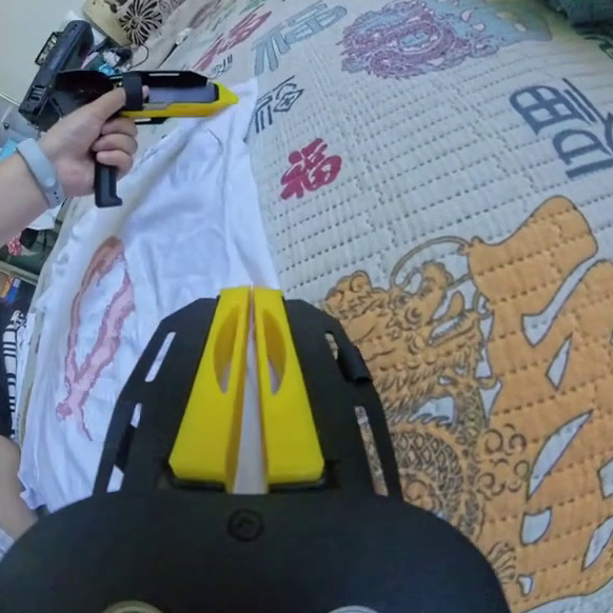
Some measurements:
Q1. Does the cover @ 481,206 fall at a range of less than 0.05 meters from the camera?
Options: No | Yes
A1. No

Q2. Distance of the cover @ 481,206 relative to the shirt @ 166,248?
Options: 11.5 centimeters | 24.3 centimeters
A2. 24.3 centimeters

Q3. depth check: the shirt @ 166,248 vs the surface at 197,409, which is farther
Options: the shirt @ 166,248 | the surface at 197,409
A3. the shirt @ 166,248

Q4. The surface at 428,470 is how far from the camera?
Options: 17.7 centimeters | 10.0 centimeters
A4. 10.0 centimeters

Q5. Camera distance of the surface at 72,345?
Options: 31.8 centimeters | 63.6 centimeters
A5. 31.8 centimeters

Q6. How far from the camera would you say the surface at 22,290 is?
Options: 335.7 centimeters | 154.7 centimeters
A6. 154.7 centimeters

